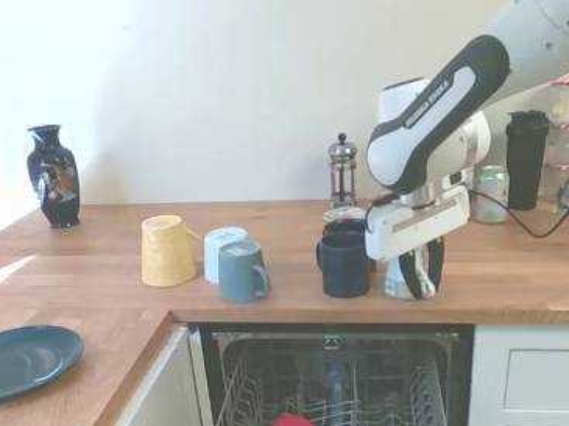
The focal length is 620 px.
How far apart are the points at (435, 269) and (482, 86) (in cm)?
41.2
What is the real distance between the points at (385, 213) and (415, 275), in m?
0.134
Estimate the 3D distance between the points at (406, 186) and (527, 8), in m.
0.252
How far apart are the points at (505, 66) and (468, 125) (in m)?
0.171
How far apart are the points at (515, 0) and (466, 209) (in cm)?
41.9
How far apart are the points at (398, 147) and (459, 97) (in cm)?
10.9
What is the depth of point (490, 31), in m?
0.665
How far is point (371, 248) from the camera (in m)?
0.958
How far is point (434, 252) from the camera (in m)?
1.021
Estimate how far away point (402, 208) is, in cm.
95.3
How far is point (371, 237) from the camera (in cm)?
95.0
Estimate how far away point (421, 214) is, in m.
0.979
